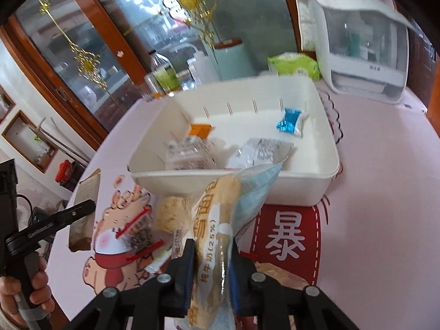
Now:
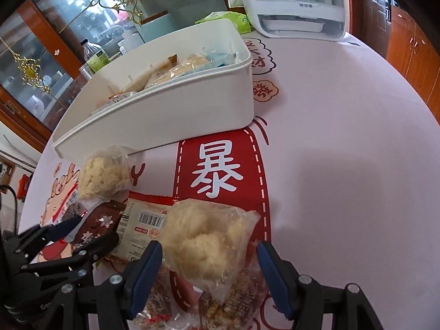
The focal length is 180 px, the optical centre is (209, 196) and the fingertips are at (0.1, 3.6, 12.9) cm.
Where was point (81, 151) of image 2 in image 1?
[162, 187]
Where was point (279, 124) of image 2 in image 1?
[338, 205]
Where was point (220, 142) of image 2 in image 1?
[292, 214]
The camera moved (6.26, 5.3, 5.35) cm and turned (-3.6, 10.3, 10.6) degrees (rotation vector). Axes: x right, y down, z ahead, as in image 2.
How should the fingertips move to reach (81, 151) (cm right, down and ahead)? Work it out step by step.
In image 1: (162, 187)
Lens distortion: too large to triangulate
Depth by eye ≈ 21.1 cm
Right of the camera ≈ -18.9 cm
Down from the camera ≈ -6.6 cm
Offset = (right, down, depth) - fingertips = (-18.9, -6.6, 21.1) - (0.1, 3.6, 12.9) = (-19.0, -10.2, 8.2) cm
Is that point where the fingertips would close? no
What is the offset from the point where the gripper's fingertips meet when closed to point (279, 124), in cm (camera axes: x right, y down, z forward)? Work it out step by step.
In image 1: (338, 205)
Lens distortion: too large to triangulate
Depth by eye ≈ 18.7 cm
Right of the camera ≈ 8.1 cm
Down from the camera ≈ -8.4 cm
Offset = (right, down, depth) - fingertips = (8.1, -8.4, 18.7) - (0.1, 3.6, 12.9) = (8.0, -12.0, 5.8) cm
Is that point where the fingertips would close? no
